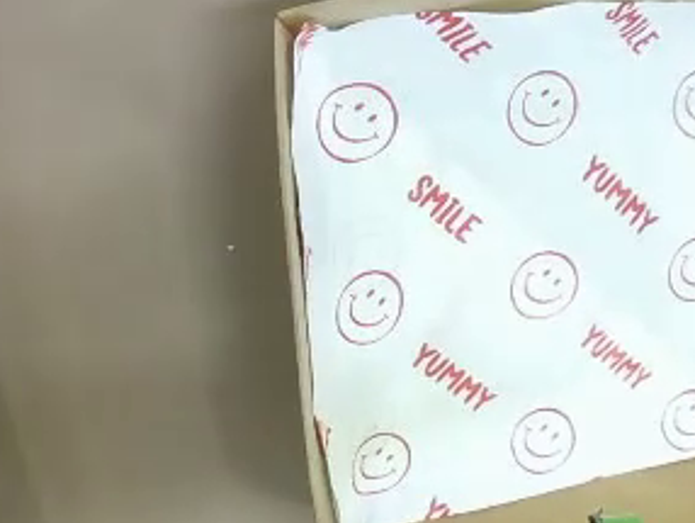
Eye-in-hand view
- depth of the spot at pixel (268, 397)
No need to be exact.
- 8 inches
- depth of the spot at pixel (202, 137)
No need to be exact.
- 7 inches
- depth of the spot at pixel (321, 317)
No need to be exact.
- 8 inches
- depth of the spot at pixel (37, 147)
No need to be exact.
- 7 inches
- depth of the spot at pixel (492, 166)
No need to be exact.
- 8 inches
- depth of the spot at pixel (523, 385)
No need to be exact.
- 9 inches
